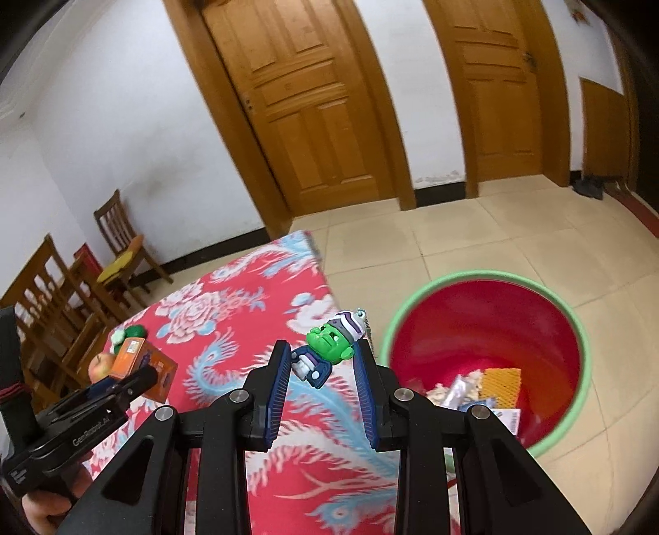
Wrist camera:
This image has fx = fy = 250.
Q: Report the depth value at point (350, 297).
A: Looks like 110.8 cm.
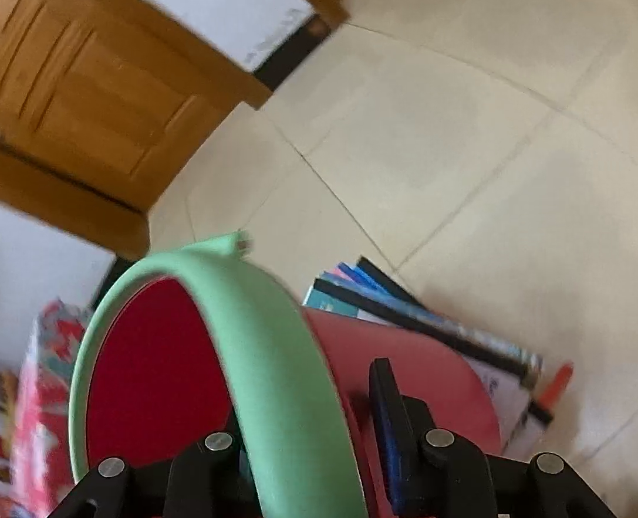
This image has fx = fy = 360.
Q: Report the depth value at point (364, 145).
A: Looks like 90.8 cm.
